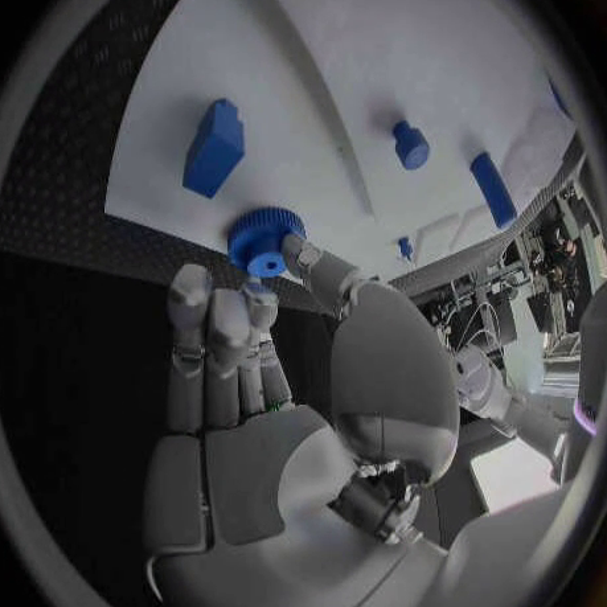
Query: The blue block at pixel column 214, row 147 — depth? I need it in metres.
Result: 0.043m
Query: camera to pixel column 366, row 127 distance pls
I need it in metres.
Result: 0.060m
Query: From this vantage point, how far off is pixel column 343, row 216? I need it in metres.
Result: 0.134m
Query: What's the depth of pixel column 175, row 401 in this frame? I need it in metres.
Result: 0.064m
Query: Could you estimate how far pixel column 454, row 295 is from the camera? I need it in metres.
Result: 0.995m
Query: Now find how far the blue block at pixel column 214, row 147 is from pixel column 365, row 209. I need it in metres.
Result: 0.117m
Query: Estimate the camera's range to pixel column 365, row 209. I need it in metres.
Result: 0.129m
